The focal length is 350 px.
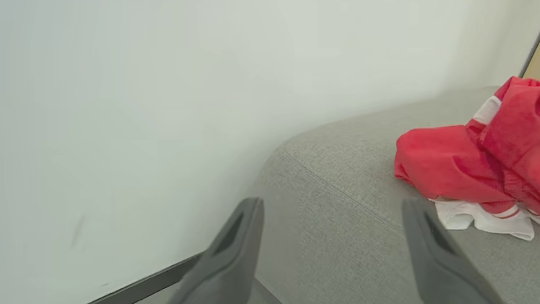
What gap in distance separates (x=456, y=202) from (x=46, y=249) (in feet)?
1.658

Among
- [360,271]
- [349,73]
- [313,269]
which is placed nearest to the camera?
[360,271]

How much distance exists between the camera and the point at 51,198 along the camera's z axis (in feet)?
1.504

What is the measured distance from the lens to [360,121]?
57.4 cm

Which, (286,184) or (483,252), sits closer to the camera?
(483,252)

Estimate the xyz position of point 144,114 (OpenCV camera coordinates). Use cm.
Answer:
(-15.4, -4.7, 47.3)

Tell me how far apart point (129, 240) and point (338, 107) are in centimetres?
44.2

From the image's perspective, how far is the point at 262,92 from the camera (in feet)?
1.880

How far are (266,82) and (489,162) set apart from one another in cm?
35.5

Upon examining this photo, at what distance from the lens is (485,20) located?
3.107ft

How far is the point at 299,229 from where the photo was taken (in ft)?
1.487

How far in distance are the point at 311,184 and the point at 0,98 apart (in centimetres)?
33.0

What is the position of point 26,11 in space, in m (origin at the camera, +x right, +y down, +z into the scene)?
(-0.217, -0.126, 0.350)

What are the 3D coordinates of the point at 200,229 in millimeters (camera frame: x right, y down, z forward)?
(-121, 139, 656)

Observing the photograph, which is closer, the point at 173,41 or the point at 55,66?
the point at 55,66

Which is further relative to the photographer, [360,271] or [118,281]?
[118,281]

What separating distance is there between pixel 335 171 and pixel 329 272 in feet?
0.415

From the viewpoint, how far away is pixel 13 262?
0.471m

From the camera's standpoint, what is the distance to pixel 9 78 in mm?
370

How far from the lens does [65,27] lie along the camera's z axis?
1.229 feet

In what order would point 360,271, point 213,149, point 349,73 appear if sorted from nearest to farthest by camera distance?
1. point 360,271
2. point 213,149
3. point 349,73

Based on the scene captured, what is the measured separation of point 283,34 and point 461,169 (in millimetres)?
334

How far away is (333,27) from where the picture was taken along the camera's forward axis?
23.12 inches
